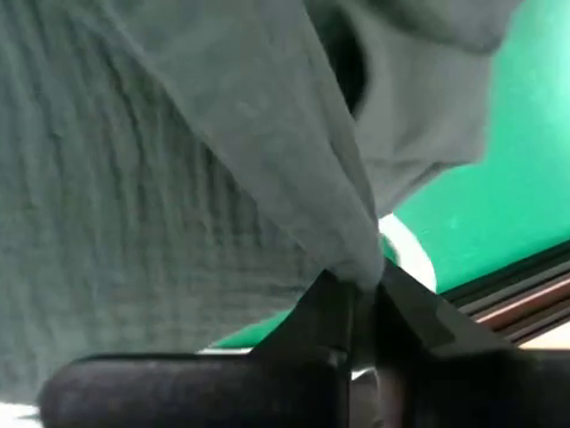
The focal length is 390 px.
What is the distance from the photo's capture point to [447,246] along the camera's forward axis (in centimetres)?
22.9

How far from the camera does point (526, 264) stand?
0.26m

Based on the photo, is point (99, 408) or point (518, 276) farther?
point (518, 276)

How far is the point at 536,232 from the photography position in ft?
0.82

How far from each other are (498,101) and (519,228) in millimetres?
96

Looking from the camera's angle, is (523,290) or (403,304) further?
(523,290)

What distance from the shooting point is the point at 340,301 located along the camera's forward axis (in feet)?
0.24

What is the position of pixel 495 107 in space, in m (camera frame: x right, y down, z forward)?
(0.111, -0.056, 0.193)

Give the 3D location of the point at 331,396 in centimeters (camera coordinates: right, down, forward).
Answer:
(0.4, 1.7, 3.5)

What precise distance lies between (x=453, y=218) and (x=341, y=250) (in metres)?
0.15

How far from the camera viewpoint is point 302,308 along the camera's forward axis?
0.239 feet

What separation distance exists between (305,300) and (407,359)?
0.072 feet

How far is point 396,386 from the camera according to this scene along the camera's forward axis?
0.241ft

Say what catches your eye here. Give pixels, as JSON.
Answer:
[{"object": "green garment", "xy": [347, 243]}]

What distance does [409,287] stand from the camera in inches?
3.13

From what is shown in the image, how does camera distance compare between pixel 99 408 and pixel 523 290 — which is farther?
pixel 523 290

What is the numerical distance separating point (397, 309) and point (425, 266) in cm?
17.1

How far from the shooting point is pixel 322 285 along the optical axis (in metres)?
0.08
